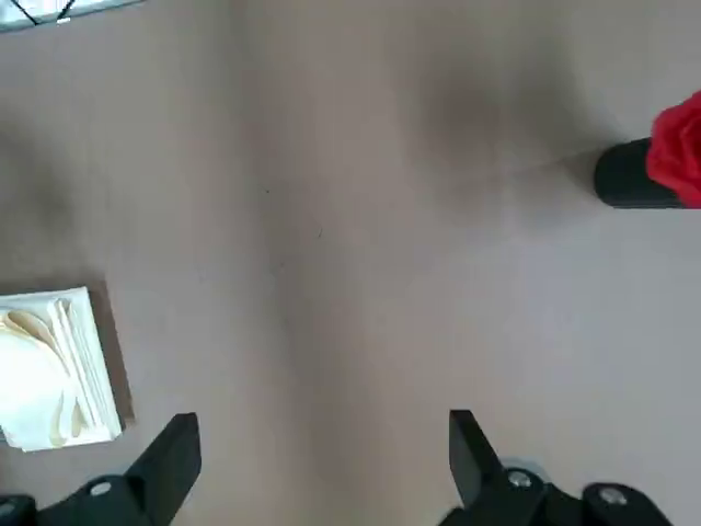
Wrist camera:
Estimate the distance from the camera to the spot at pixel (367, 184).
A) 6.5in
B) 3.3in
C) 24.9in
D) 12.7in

C

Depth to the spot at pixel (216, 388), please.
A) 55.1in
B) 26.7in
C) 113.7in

B

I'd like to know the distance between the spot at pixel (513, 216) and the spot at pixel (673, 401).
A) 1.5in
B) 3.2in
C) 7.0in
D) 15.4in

D

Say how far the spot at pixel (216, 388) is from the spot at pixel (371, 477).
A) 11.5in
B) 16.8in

A

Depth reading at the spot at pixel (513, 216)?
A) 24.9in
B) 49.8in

A

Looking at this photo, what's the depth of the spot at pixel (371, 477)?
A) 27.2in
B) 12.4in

A

